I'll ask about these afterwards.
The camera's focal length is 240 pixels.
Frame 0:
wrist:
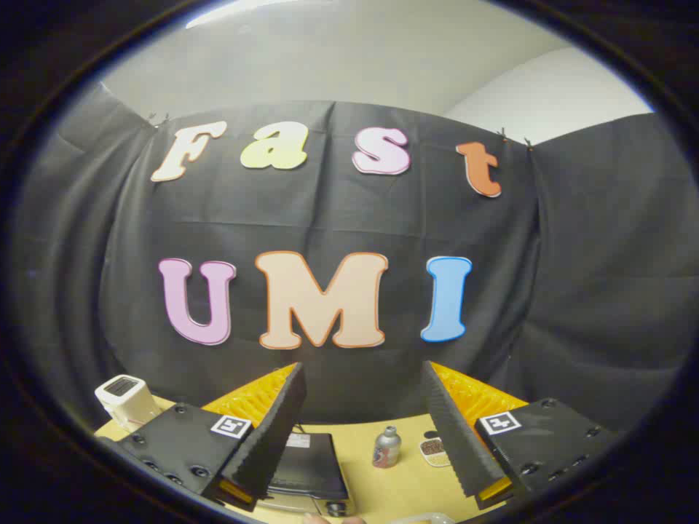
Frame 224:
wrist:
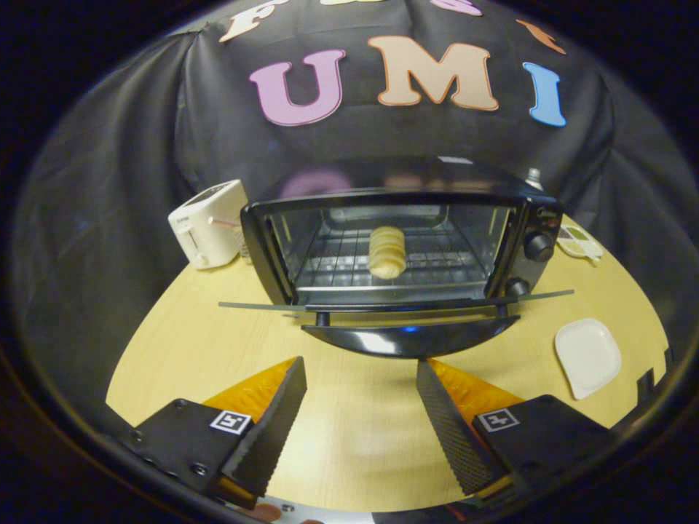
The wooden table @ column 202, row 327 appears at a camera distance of 329 mm.
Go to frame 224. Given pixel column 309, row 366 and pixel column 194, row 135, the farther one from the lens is pixel column 194, row 135.
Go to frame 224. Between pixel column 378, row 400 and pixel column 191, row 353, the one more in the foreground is pixel column 378, row 400.
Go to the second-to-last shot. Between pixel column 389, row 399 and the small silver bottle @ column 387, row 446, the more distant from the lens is pixel column 389, row 399.
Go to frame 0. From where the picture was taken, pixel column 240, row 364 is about 584 mm away.
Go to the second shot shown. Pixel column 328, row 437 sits 182 mm from the camera.
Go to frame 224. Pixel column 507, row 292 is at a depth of 251 mm.
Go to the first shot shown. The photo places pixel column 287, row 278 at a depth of 623 mm.
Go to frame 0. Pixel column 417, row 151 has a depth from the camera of 721 mm.
